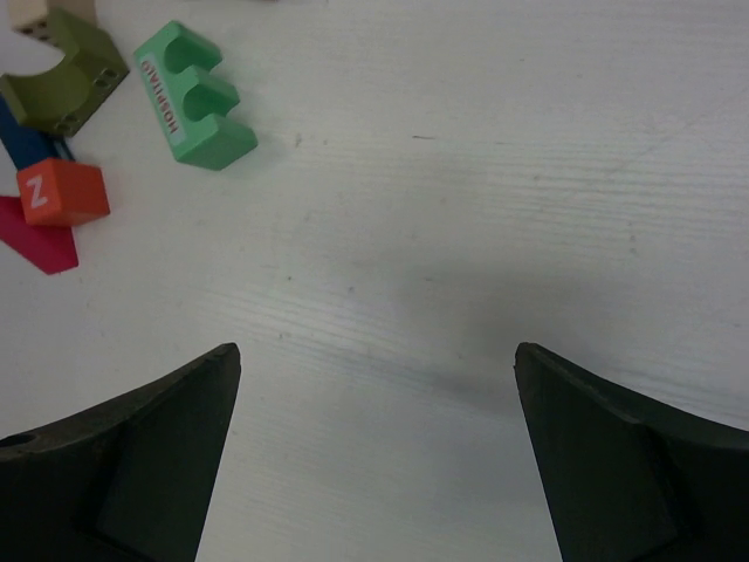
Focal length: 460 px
From the camera's view, can you rule out the blue block located at 29,146 being to the left of the teal block located at 191,100?
No.
To get rid of the blue block located at 29,146 with a single half-width crop, which side should I cut away, right or left?
Left.
